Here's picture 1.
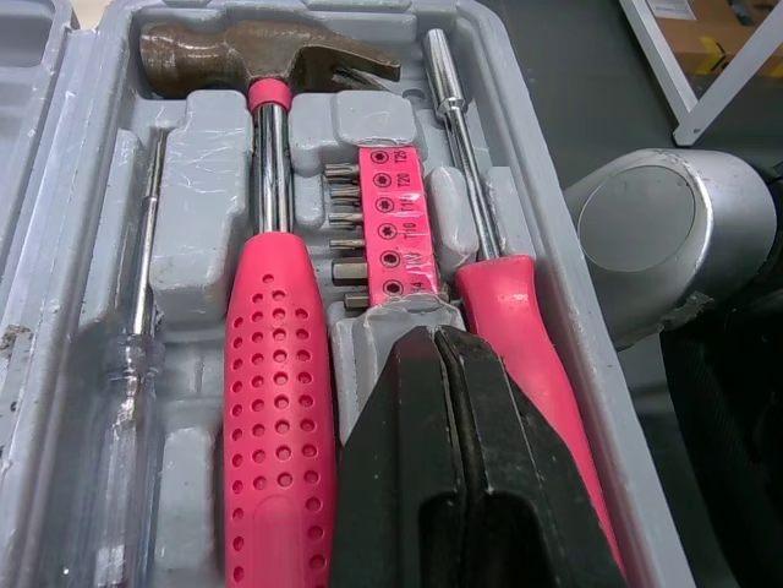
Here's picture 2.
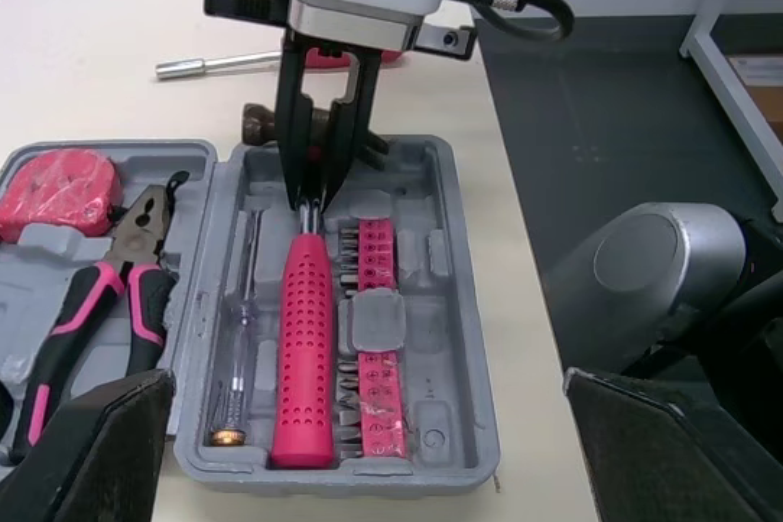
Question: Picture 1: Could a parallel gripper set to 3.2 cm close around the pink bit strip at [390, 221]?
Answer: yes

